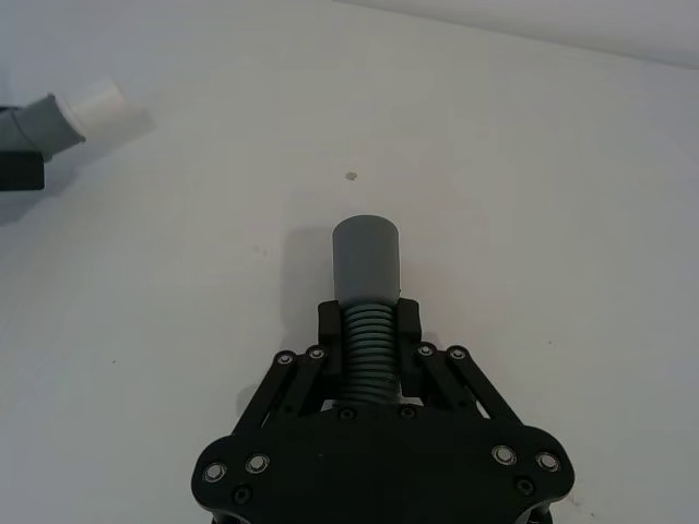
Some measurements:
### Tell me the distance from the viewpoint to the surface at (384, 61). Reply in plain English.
Maybe 0.299 m.

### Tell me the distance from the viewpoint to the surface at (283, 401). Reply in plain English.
Maybe 0.132 m.

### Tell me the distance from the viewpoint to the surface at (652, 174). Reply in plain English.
Maybe 0.230 m.

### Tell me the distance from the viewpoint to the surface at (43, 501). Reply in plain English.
Maybe 0.149 m.

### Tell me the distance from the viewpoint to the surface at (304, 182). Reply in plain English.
Maybe 0.235 m.

